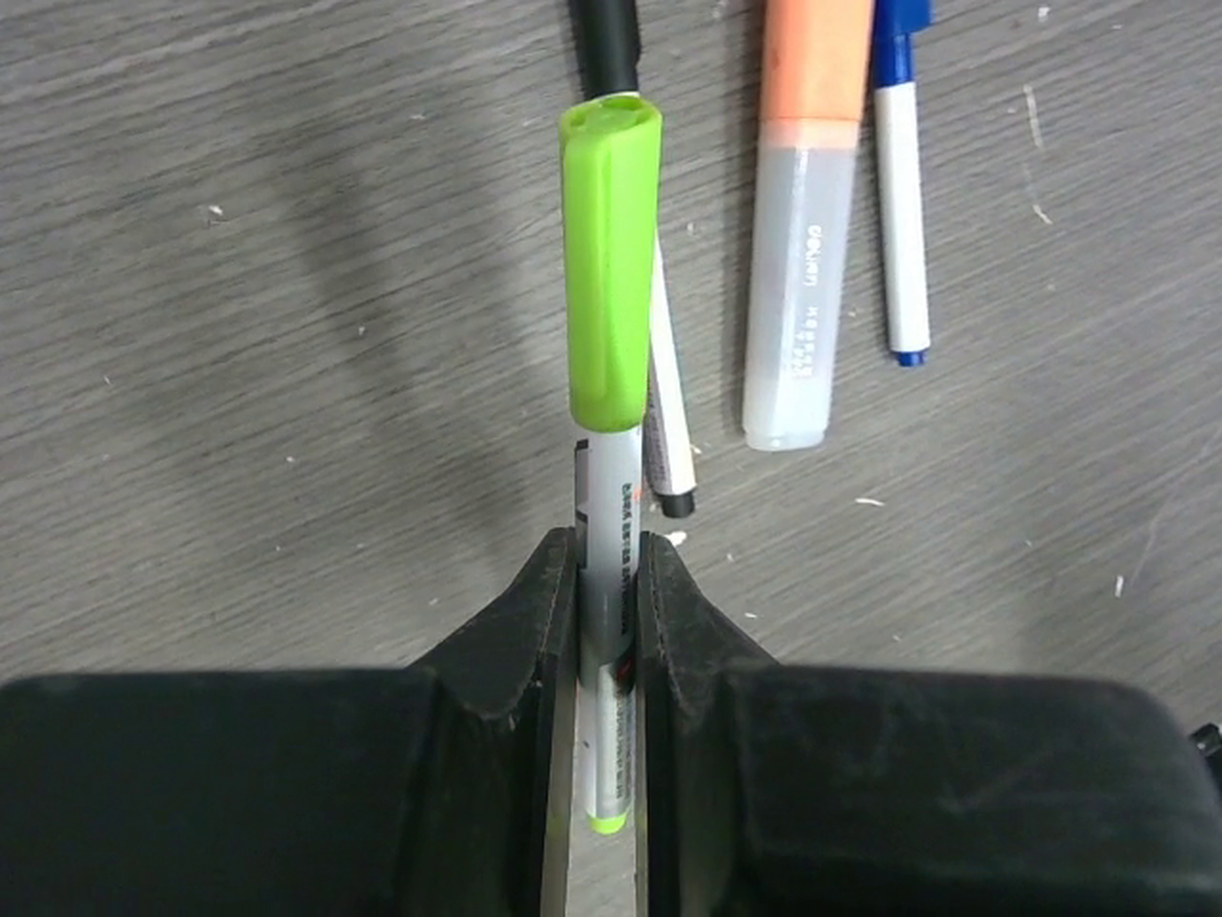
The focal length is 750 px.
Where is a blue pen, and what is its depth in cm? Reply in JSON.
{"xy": [892, 153], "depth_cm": 18.2}
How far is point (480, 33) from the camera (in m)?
0.152
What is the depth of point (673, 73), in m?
0.167
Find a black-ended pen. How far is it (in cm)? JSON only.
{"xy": [613, 39], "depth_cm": 15.2}
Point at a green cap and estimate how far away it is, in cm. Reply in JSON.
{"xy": [608, 134], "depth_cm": 8.1}
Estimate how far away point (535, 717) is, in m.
0.071
